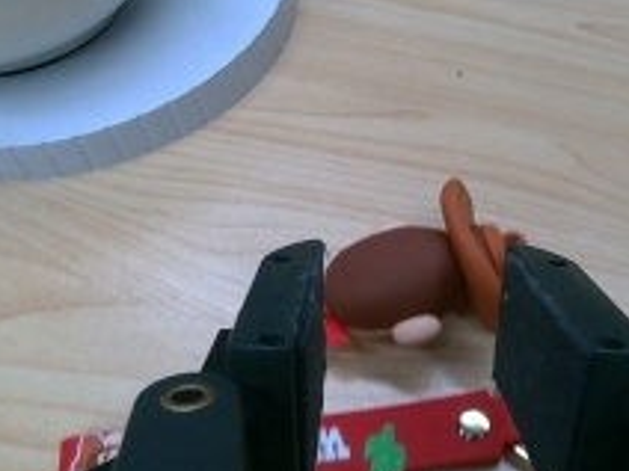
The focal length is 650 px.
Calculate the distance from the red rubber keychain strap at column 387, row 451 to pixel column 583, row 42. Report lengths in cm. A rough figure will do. 17
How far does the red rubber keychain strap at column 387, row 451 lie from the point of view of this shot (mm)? 147
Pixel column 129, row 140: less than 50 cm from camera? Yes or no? yes
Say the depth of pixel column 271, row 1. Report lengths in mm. 238
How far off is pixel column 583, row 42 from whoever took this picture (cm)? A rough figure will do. 23
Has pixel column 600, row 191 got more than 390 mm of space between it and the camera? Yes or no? no
